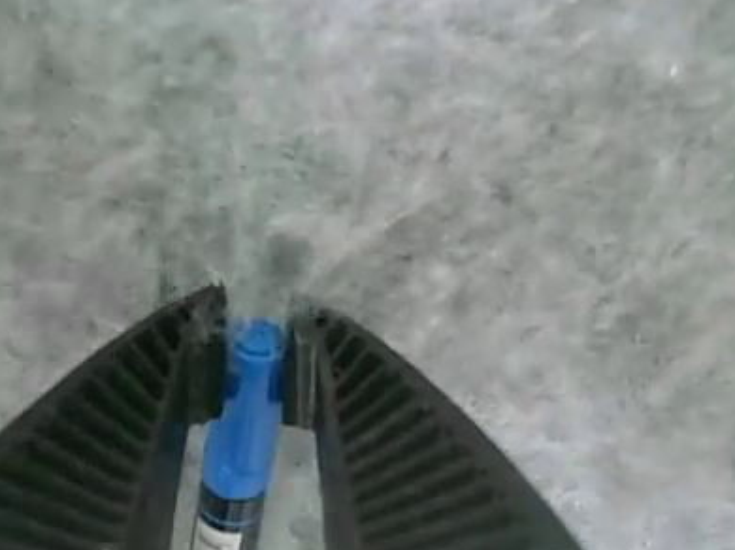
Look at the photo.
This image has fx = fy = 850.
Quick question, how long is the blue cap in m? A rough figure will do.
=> 0.03 m.
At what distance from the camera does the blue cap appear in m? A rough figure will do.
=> 0.13 m.
